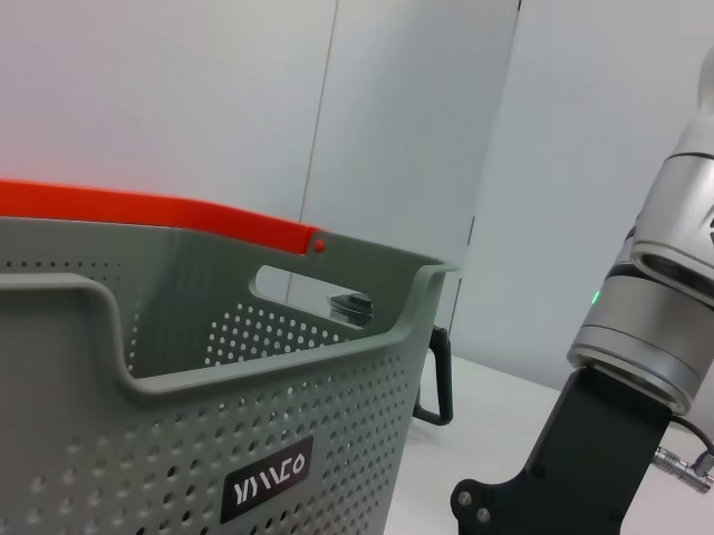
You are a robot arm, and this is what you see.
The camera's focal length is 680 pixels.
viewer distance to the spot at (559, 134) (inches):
38.1
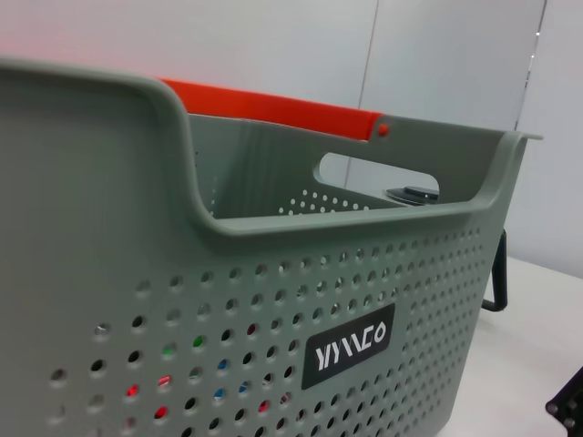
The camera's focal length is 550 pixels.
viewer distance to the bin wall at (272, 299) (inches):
7.2
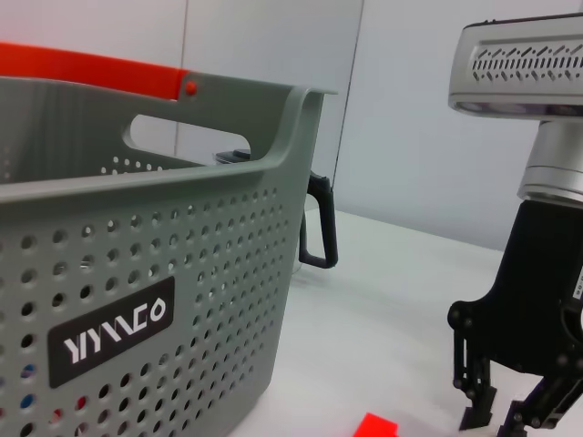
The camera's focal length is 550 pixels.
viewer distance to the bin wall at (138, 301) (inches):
8.0
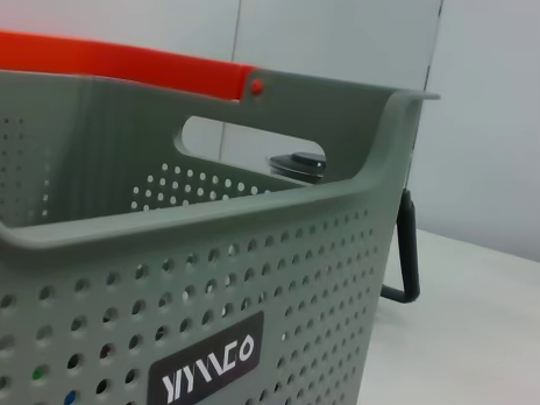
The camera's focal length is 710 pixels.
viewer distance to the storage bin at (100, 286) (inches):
7.1
